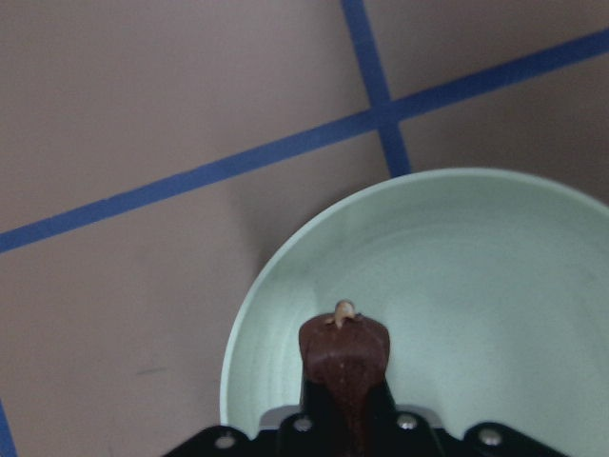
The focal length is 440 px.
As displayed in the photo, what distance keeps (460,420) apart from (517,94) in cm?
14.7

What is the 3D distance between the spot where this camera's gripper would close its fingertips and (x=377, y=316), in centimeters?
4.9

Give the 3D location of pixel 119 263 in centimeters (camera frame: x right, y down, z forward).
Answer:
(-9.5, 1.8, 22.1)

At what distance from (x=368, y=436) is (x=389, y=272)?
92mm

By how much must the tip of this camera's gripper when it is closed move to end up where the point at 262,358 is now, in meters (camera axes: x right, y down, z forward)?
(-0.033, 0.001, 0.039)

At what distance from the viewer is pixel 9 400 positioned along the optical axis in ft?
0.760

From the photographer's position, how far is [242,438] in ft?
0.354

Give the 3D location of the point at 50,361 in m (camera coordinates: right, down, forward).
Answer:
(-0.134, 0.069, 0.228)

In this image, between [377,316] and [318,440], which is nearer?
[318,440]

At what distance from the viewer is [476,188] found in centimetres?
17.7

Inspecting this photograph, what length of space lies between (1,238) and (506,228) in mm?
249

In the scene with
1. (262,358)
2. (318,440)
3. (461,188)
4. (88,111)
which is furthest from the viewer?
(88,111)

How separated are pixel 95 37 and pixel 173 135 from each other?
0.064m

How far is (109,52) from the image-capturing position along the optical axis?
21.8cm

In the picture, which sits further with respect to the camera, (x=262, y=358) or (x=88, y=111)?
(x=88, y=111)

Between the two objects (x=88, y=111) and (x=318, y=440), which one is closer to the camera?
(x=318, y=440)

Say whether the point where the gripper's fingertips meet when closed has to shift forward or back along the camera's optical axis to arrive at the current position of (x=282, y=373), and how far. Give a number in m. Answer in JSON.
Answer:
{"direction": "forward", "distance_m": 0.044}

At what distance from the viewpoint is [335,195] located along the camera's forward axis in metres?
0.205

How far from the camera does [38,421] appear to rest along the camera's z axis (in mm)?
230

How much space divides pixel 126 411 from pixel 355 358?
0.151m

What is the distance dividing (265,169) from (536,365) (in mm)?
150

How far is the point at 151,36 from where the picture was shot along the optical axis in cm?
21.5

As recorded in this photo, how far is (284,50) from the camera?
0.206 m

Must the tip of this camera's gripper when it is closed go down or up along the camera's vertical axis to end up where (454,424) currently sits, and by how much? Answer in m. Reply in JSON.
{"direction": "down", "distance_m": 0.030}

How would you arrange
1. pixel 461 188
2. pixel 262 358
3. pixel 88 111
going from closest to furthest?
pixel 461 188
pixel 262 358
pixel 88 111

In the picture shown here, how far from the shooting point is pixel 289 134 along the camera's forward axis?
20.7cm

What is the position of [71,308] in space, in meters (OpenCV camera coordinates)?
(-0.121, 0.042, 0.225)
